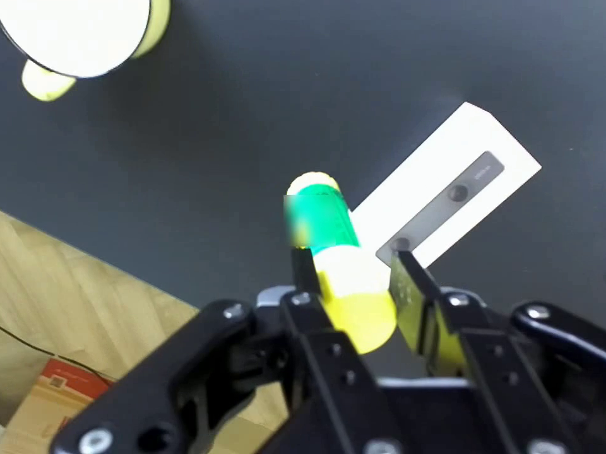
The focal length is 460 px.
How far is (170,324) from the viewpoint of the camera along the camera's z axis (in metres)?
1.361

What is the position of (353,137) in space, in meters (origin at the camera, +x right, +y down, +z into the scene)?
(0.042, -0.076, 0.397)

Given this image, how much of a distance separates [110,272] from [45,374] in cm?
39.6

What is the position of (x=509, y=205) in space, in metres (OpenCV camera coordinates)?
(0.185, -0.020, 0.431)

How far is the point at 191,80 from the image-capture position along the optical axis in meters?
0.370

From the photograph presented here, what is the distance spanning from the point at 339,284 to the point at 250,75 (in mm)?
263

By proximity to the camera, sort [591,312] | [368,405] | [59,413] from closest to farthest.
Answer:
[368,405]
[591,312]
[59,413]

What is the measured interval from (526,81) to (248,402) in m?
0.367

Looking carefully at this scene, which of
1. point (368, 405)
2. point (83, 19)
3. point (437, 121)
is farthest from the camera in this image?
point (437, 121)

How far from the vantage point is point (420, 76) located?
0.379 metres

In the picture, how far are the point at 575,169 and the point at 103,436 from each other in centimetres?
44.4

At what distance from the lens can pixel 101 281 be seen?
1.280m

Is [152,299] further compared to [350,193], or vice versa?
[152,299]

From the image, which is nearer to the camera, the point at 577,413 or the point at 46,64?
the point at 577,413

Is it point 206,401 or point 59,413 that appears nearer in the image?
point 206,401

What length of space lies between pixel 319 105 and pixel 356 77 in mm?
36

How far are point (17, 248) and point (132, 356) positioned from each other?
467mm

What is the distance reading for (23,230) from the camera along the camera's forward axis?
1.201m

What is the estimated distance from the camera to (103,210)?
0.412 meters

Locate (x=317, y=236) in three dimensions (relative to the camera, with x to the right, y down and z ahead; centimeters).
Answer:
(0.5, 0.4, 18.3)

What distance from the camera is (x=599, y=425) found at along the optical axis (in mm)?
110

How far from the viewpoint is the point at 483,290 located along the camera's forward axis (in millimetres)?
469

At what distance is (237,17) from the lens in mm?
353
